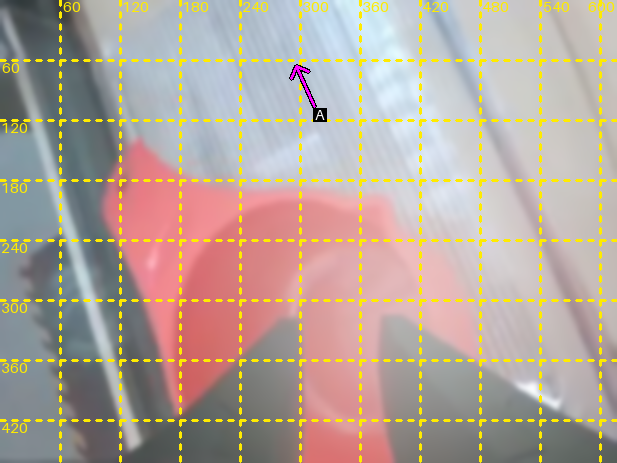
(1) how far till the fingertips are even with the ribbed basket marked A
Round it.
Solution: 13 centimetres
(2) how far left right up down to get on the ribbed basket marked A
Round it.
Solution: Left: 1 centimetre, up: 4 centimetres
